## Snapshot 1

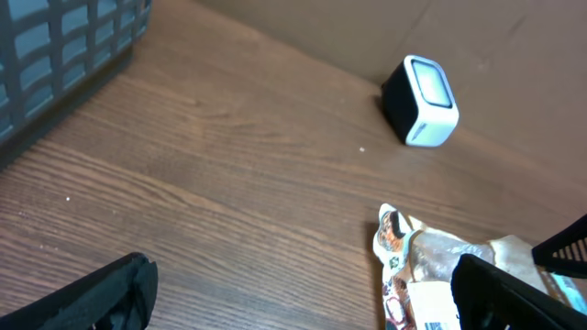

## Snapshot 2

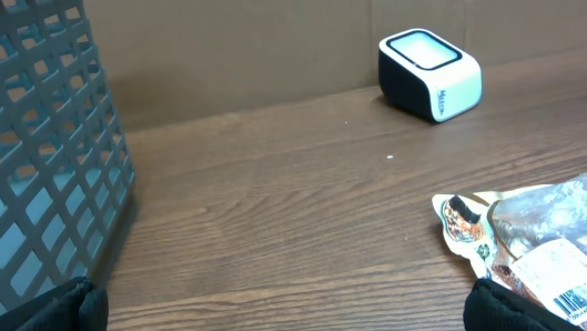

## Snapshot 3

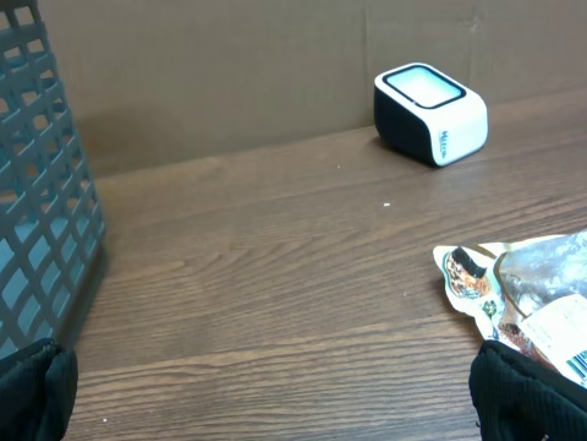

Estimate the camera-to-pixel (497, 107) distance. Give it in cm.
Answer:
Approximately 60.2 cm.
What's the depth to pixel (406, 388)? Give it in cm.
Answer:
Approximately 25.4 cm.
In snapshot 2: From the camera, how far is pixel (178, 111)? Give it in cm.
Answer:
Approximately 60.7 cm.
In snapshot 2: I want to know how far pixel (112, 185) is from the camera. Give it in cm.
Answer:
Approximately 32.9 cm.
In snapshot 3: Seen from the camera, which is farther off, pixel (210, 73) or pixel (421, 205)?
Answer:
Pixel (210, 73).
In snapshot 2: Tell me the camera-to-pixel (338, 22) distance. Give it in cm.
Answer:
Approximately 55.4 cm.
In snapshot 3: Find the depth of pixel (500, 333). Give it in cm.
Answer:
Approximately 26.6 cm.
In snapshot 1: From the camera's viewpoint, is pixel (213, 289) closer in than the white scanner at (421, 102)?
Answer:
Yes.
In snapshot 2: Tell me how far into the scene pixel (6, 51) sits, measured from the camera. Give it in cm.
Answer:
Approximately 21.2 cm.
